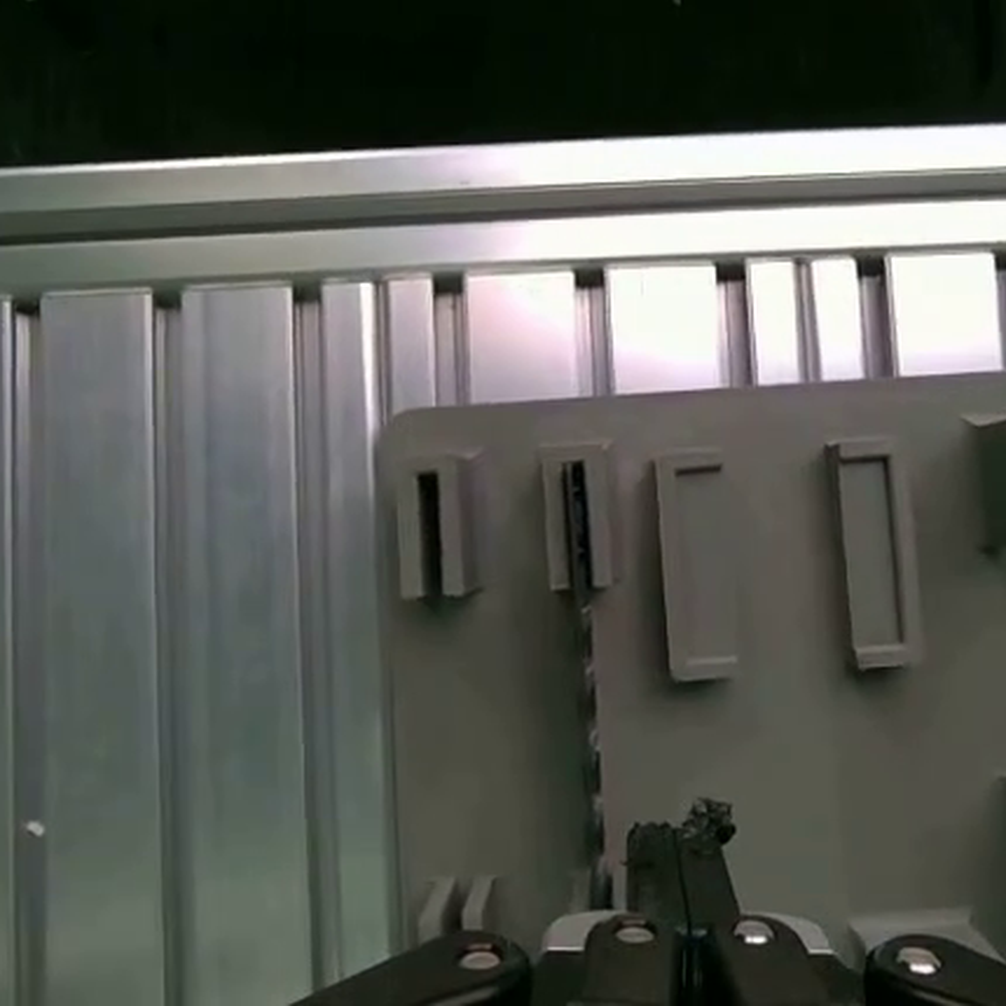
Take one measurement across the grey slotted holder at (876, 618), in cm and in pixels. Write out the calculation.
Real span ≈ 14.4 cm
Edge pixels: (795, 386), (829, 930)
Span in pixels = sqrt((829 - 795)^2 + (930 - 386)^2) = 545 px
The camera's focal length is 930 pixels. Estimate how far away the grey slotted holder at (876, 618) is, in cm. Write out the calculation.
Distance = focal length * real span / span in pixels = 930 * 14.4 / 545 = 24.6 cm
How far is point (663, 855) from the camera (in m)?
0.15
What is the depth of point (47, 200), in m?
0.25
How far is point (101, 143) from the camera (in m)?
1.03
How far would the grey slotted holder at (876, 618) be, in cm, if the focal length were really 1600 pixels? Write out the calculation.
Distance = focal length * real span / span in pixels = 1600 * 14.4 / 545 = 42.3 cm
